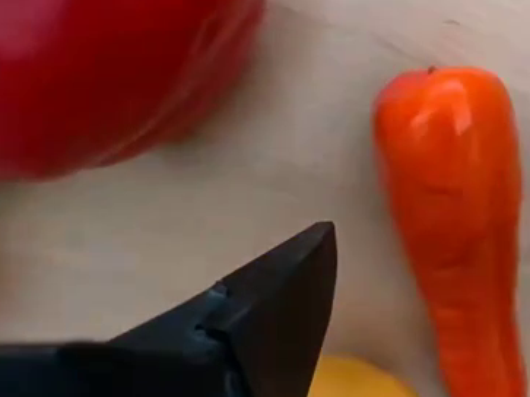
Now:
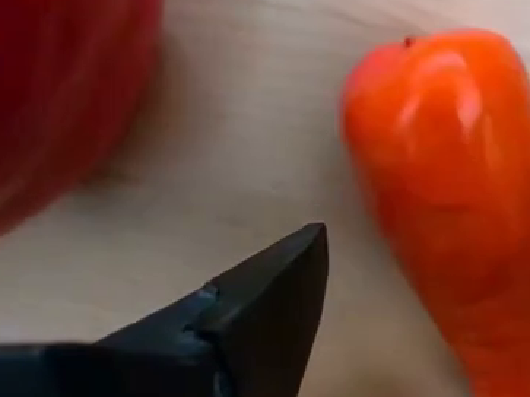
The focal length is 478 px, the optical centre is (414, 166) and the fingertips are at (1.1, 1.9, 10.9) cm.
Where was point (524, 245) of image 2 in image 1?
[492, 229]
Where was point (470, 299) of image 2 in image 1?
[445, 265]
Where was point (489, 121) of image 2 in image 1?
[479, 136]
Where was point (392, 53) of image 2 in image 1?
[416, 76]
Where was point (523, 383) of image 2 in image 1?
[476, 341]
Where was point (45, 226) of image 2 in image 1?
[138, 170]
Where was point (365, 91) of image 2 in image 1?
[393, 100]
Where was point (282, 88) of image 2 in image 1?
[333, 90]
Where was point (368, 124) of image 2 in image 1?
[392, 123]
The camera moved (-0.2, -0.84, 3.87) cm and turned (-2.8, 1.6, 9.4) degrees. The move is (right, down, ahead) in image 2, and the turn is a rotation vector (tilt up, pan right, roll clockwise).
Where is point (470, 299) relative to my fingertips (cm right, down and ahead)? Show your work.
In image 1: (445, 265)
Lens distortion: small
With the camera's turn undone = (445, 265) rotated by (2.8, -1.6, -9.4) degrees = (445, 236)
Shift in y = 236 - 299 = -63 px
Pixels from centre = 236 - 166 = 70 px
Depth = (focal length * move down - pixels from centre * move ahead) / shift = (478 * (-0.84) - 70 * 3.87) / (-63) = (-401.52 - 270.9) / (-63) = -672.42 / (-63) = 10.7 cm
Right of the camera = (x - centre x) * depth / focal length = (470 - 414) * 10.7 / 478 = 1.3 cm
Down from the camera = (y - centre y) * depth / focal length = (299 - 166) * 10.7 / 478 = 3.0 cm
From the fingertips = (right, down, depth) - fingertips = (1.3, 3.0, 10.7) - (1.1, 1.9, 10.9) = (0.2, 1.1, -0.2) cm
Between the fingers? maybe
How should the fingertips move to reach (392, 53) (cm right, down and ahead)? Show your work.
In image 1: (416, 76)
Lens distortion: small
With the camera's turn undone = (416, 76) rotated by (2.8, -1.6, -9.4) degrees = (386, 54)
Shift in x = 386 - 392 = -6 px, too small to triangulate
Depth by eye ≈ 11.2 cm
Right of the camera = (x - centre x) * depth / focal length = (392 - 414) * 11.2 / 478 = -0.5 cm
Down from the camera = (y - centre y) * depth / focal length = (53 - 166) * 11.2 / 478 = -2.6 cm
From the fingertips = (right, down, depth) - fingertips = (-0.5, -2.6, 11.2) - (1.1, 1.9, 10.9) = (-1.6, -4.5, 0.3) cm
Between the fingers? no
